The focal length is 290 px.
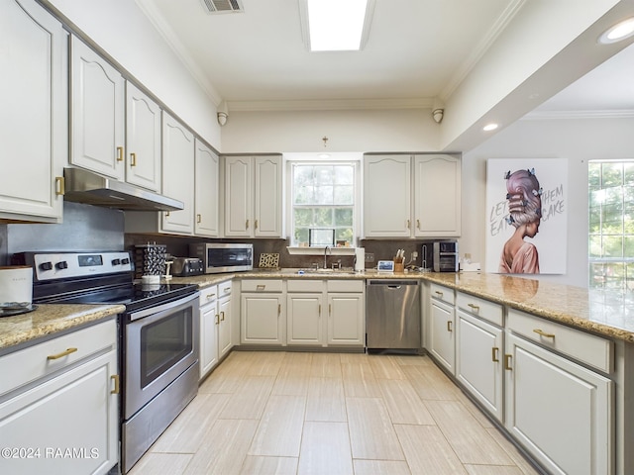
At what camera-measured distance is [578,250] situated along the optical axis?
3.49 metres

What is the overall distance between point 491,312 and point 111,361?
83.3 inches

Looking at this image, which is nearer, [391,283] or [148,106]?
[148,106]

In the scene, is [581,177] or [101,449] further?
[581,177]

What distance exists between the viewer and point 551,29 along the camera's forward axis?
5.42 ft

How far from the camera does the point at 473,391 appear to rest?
206 centimetres

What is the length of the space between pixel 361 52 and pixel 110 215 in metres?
2.43

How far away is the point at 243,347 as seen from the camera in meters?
3.18

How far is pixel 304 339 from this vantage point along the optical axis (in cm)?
312

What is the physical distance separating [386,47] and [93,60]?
83.3 inches

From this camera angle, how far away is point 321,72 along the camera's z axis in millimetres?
2840

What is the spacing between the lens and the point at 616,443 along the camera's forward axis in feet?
3.47

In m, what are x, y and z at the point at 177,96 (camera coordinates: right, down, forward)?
(-1.19, -1.21, 2.50)

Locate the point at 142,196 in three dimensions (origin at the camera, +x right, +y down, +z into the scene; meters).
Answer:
(-1.06, -0.25, 1.77)

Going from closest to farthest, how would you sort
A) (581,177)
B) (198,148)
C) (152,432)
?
(152,432), (198,148), (581,177)

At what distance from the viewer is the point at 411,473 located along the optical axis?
1.47 meters

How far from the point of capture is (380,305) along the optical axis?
3.09 meters

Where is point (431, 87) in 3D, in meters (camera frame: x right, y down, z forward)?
(1.22, -1.60, 3.12)

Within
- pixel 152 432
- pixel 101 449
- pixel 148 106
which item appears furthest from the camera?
pixel 148 106

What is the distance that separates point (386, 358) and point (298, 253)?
1.59 meters

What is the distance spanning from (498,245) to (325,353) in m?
2.42

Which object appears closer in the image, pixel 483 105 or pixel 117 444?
pixel 117 444

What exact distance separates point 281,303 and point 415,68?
8.83 feet
